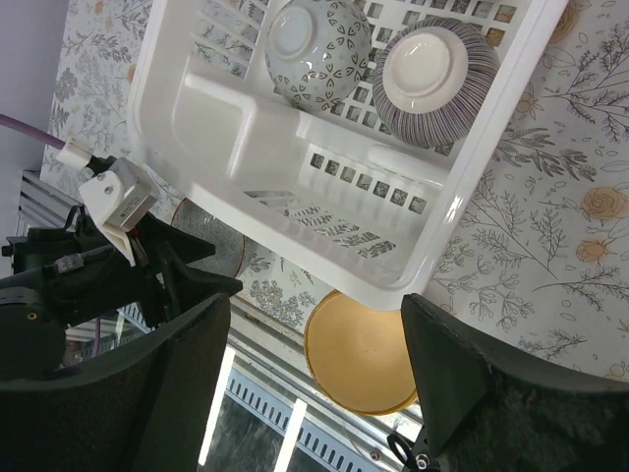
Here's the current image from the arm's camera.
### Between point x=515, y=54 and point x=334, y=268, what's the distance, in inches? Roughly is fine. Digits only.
6

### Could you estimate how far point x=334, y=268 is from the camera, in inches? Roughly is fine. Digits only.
10

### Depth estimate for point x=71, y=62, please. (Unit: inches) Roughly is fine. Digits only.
25

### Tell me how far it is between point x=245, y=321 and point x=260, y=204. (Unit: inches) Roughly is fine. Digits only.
8

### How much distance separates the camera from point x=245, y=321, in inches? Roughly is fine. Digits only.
19

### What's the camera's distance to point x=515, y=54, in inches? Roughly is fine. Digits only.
8

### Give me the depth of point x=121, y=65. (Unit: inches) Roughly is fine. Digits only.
23

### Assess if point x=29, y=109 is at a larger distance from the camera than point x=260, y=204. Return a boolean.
True

